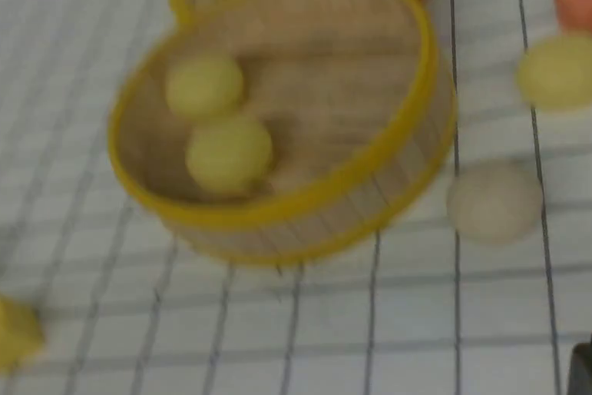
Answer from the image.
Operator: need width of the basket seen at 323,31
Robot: About 20.1 centimetres.
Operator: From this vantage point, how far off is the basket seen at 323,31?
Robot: About 49.2 centimetres.
